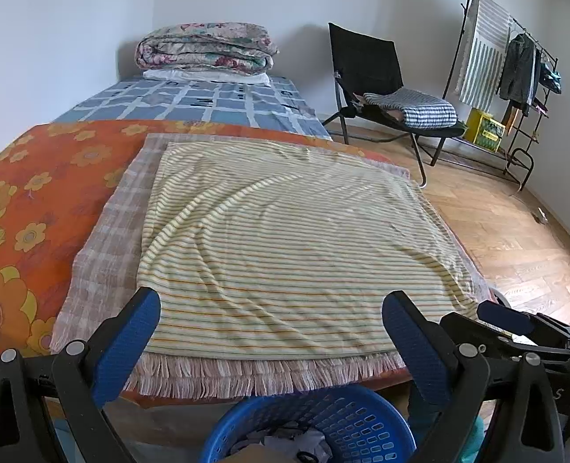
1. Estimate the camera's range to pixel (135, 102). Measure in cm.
79.8 centimeters.
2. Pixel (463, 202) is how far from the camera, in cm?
139.4 centimeters.
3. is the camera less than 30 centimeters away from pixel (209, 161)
No.
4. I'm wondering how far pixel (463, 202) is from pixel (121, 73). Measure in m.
2.095 meters.
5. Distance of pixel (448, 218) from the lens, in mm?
1199 millimeters.
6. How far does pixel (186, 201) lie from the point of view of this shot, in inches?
15.3 inches.
